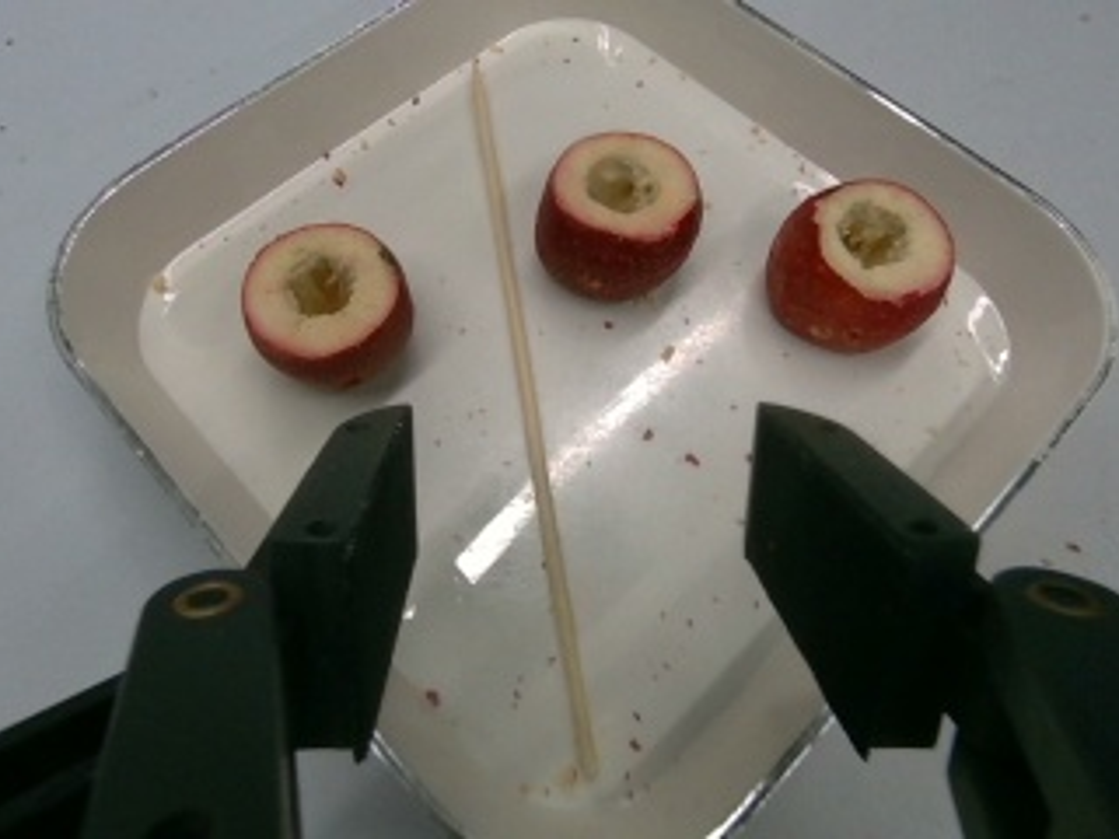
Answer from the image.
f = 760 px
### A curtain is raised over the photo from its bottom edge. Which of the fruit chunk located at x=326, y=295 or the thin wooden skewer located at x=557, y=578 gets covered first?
the thin wooden skewer

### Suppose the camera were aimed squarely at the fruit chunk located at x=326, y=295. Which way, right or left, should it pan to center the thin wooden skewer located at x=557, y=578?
right

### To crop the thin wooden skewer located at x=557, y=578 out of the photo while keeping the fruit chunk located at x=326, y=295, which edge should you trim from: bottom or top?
bottom

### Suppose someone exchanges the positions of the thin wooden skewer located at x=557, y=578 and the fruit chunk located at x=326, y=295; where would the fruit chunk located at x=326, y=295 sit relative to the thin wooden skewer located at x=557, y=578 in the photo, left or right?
right

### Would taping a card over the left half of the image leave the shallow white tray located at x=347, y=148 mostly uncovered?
no

